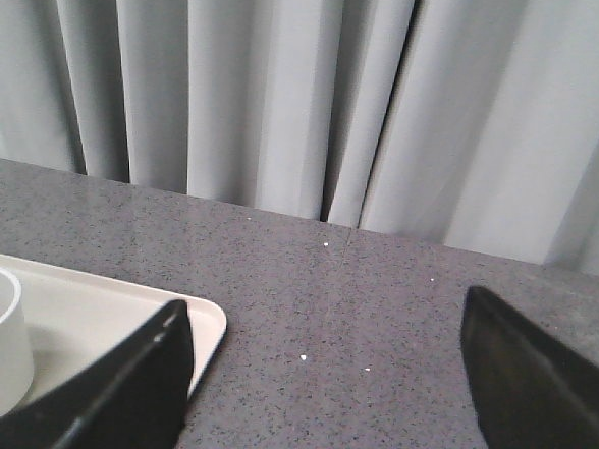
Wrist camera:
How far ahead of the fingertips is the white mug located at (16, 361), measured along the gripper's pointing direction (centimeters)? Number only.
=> 19.9
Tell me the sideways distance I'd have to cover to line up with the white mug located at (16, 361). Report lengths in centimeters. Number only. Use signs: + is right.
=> -22.5
